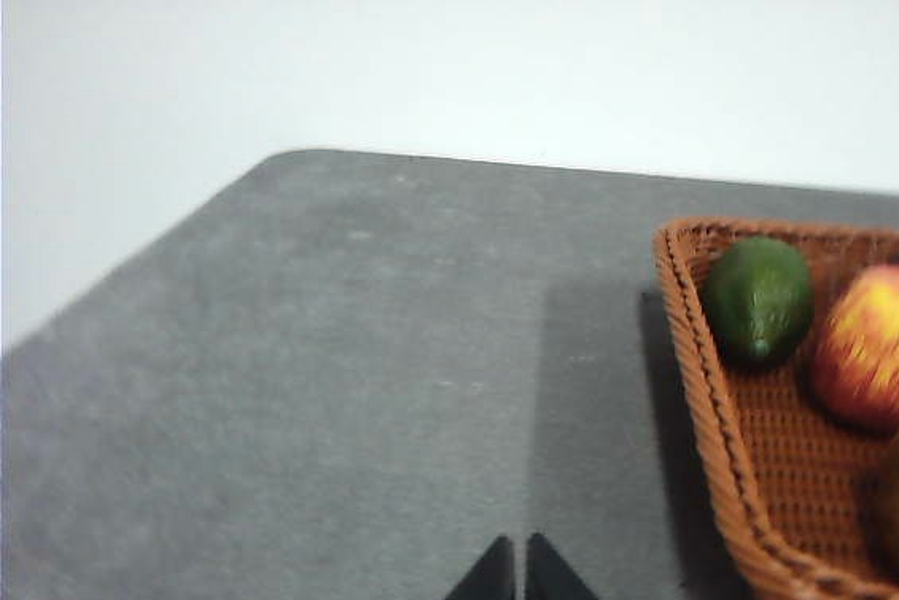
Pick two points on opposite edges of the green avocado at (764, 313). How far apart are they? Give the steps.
Actual size ≈ 7.2 cm
Endpoints: (739, 239), (781, 363)
Apparent size = √((781 − 739)² + (363 − 239)²) = 131 px
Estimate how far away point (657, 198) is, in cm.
65.3
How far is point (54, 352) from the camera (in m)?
0.371
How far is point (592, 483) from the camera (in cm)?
31.5
